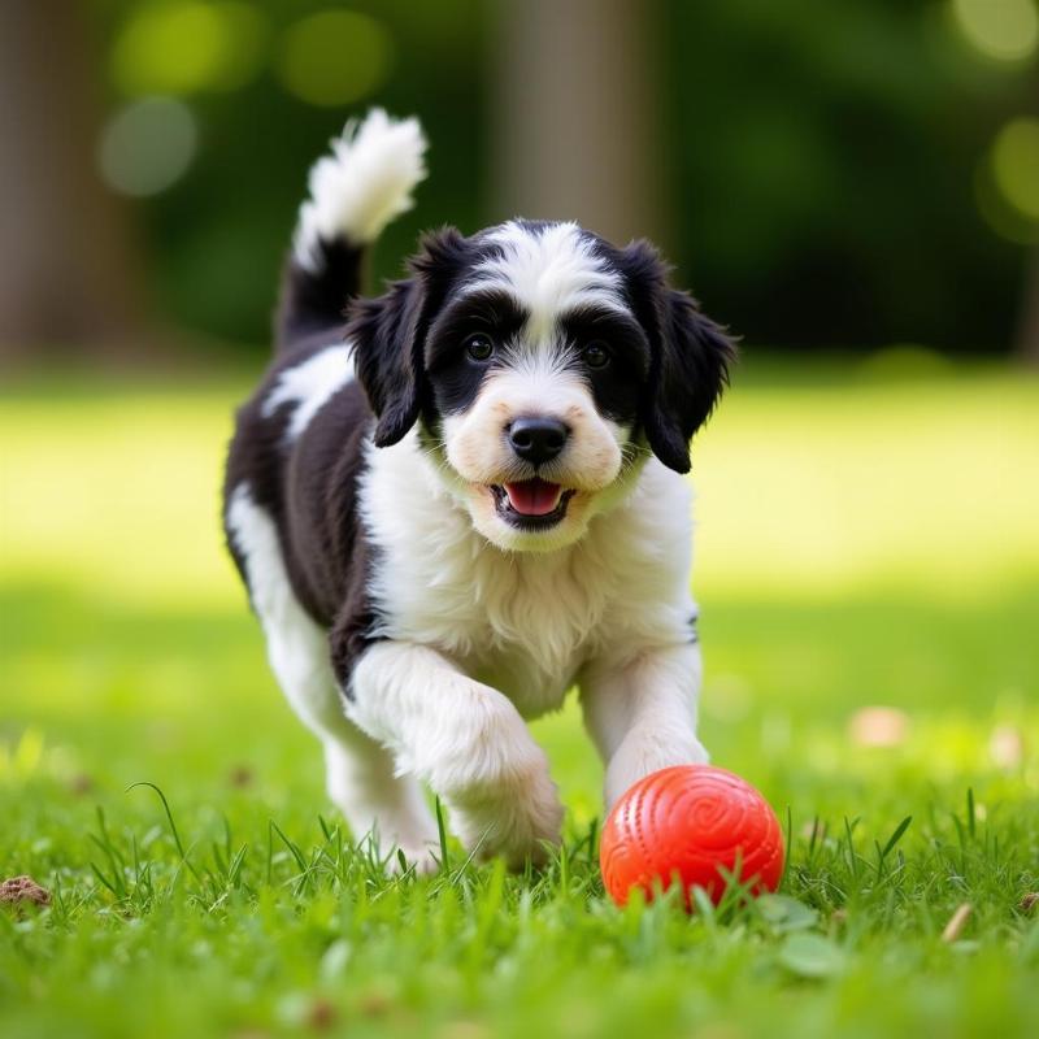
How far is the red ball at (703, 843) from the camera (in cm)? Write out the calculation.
Endpoints: (599, 844), (785, 844)
Real size ≈ 35.2 cm
Apparent size = 785 − 599 = 186 px
Focal length ≈ 1740 px
Depth = focal length × real size ÷ apparent size = 1740 × 35.2 ÷ 186 = 329.3 cm
